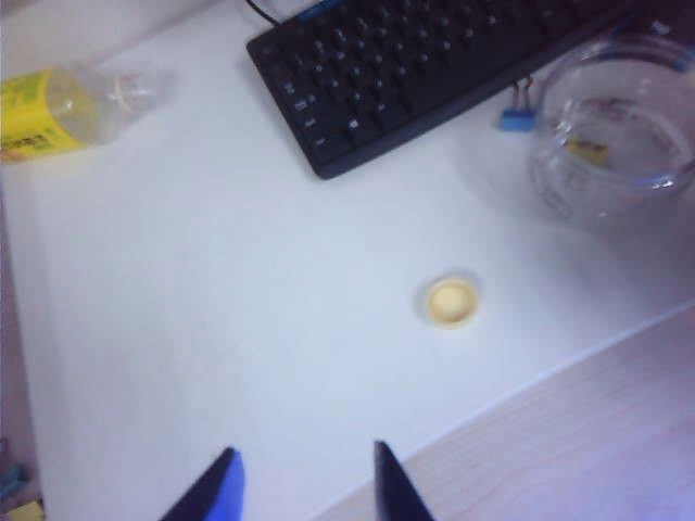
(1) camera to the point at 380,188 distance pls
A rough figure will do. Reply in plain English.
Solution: 0.37 m, roughly.
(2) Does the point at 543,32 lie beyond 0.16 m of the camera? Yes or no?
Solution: yes
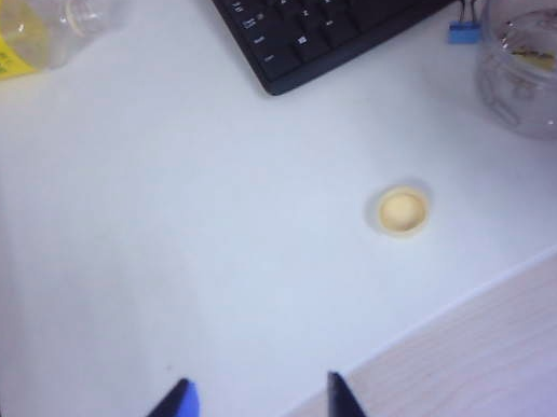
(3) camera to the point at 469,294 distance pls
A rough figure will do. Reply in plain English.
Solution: 0.29 m, roughly.
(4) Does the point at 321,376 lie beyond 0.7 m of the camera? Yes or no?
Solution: no
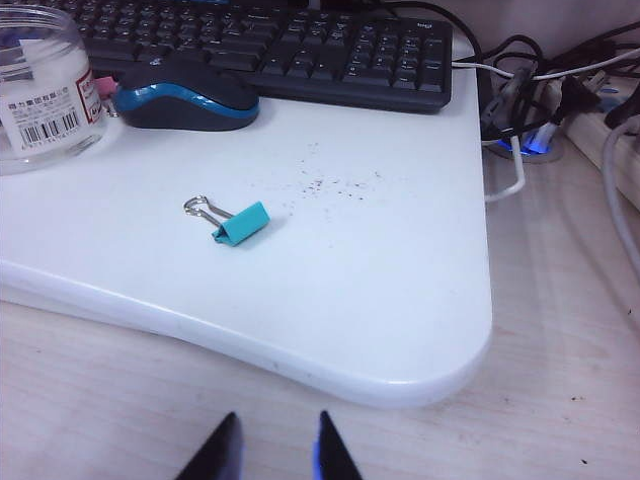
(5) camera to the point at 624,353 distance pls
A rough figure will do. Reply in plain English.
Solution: 0.26 m, roughly.
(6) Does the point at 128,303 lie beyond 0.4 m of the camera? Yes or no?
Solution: no
